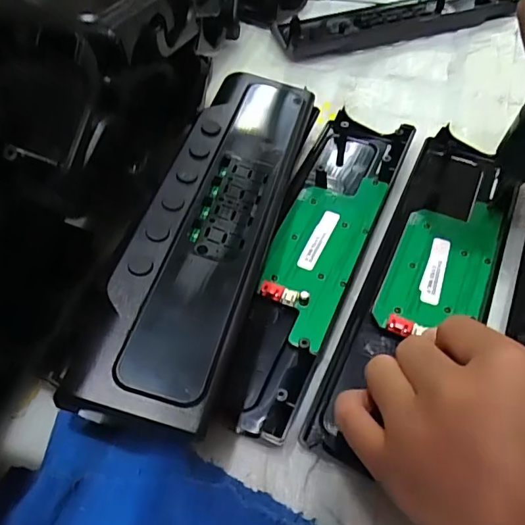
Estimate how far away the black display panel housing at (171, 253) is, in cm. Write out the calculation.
Opposite edges: (254, 75), (127, 415)
True size ≈ 20.0 cm
Apparent size = sqrt((254 - 127)^2 + (415 - 75)^2) = 363 px
Focal length ≈ 480 px
Depth = focal length * true size / apparent size = 480 * 20.0 / 363 = 26.4 cm
